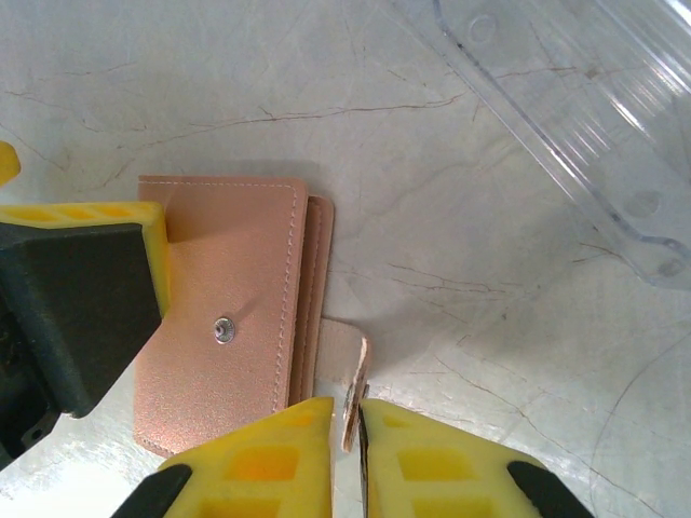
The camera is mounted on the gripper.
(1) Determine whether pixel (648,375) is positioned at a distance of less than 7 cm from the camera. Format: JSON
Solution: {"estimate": false}
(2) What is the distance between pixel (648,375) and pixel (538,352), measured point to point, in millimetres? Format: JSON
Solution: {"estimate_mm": 26}
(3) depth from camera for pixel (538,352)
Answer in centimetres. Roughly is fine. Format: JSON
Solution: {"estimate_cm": 12}
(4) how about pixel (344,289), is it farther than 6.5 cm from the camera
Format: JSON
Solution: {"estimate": true}
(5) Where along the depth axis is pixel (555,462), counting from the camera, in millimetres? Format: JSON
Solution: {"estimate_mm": 120}
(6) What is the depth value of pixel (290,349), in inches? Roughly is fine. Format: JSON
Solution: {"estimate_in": 5}
